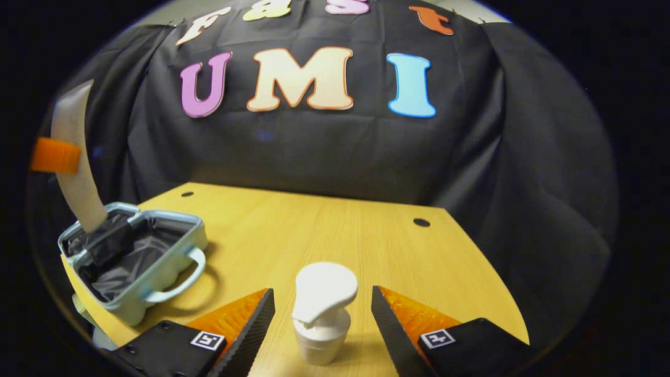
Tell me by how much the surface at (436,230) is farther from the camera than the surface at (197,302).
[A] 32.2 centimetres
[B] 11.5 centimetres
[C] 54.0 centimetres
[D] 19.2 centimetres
A

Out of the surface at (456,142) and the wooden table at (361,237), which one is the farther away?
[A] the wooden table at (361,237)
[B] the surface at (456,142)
B

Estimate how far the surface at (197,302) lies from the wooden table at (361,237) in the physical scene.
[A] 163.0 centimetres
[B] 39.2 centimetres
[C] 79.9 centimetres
B

